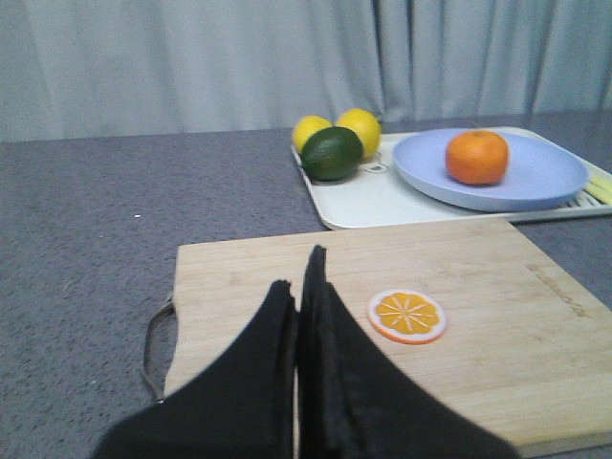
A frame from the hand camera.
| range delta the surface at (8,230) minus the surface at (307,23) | -23.3 cm. |
